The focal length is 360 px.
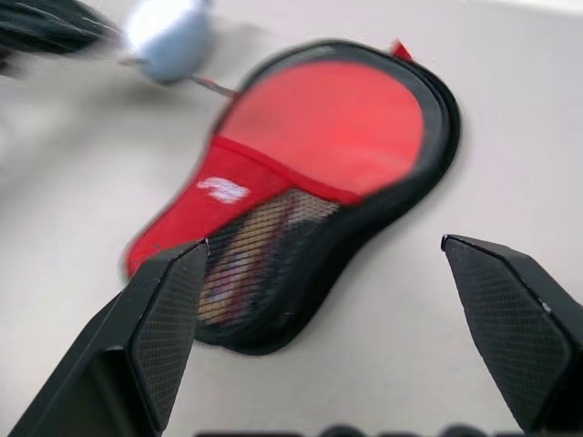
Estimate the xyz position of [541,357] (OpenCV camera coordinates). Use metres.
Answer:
(0.046, 0.025, 0.064)

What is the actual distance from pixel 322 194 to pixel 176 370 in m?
0.145

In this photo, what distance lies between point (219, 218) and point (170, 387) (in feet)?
0.463

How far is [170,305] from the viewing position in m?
0.076

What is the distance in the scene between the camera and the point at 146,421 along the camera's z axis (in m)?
0.066

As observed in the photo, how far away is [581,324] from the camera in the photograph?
6.1 centimetres

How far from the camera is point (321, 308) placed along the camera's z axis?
20.3 cm

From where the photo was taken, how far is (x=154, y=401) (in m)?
0.066

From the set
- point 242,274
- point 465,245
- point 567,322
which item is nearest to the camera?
point 567,322

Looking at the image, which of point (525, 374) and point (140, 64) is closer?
point (525, 374)

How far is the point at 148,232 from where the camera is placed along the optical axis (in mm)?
218

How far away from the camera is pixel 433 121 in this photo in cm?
22.2

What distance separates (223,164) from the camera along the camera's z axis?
231mm

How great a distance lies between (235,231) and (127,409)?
143 millimetres

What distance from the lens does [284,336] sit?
183 millimetres

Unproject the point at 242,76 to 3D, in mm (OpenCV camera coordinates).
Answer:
(-37, -120, 302)

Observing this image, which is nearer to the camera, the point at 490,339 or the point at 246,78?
the point at 490,339

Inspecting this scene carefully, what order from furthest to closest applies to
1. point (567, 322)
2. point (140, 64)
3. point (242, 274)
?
point (140, 64)
point (242, 274)
point (567, 322)

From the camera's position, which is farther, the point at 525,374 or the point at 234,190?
the point at 234,190

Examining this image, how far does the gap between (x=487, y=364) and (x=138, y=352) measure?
7.5 centimetres

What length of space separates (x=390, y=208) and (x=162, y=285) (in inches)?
6.21

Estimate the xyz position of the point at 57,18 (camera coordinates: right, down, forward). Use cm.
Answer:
(-11.5, -10.1, 17.9)

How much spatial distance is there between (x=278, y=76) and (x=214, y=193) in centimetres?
11.0
